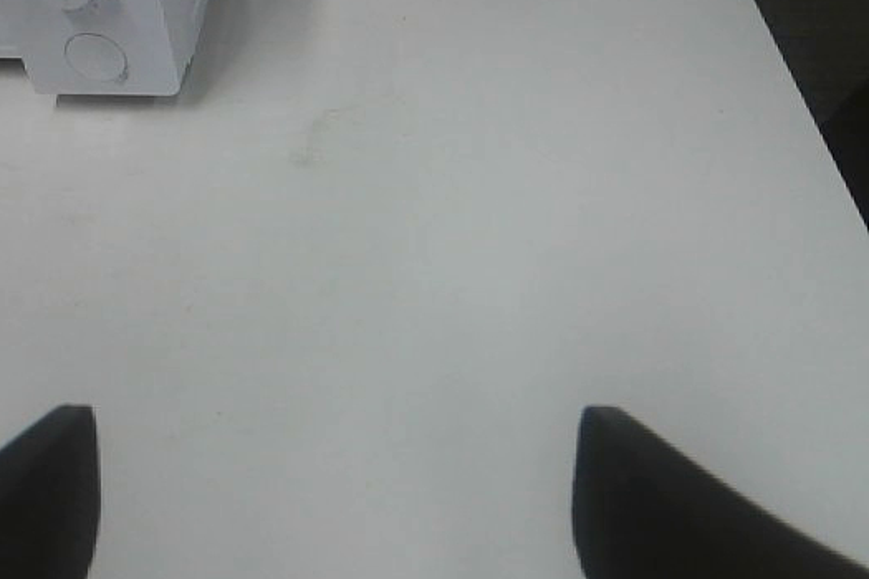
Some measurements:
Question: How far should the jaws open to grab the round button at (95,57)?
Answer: 0.037 metres

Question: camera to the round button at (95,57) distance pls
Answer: 0.502 metres

